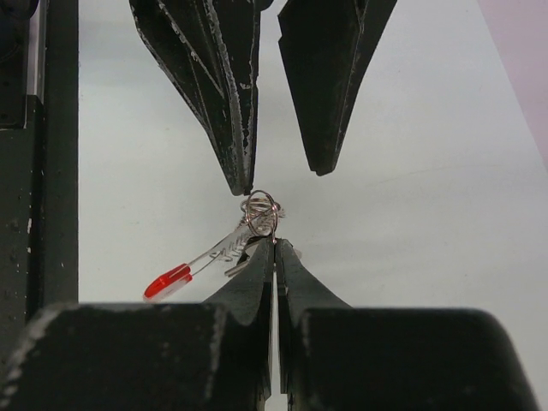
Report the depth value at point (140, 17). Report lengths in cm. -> That's 12.5cm.
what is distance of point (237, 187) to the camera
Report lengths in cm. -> Its depth is about 13.0cm.
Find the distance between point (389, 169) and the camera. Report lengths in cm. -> About 47.1cm from the camera.
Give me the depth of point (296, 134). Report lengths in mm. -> I'd estimate 447mm.
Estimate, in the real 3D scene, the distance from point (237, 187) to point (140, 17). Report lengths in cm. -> The distance is about 7.4cm.
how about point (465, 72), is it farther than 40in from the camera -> Nope
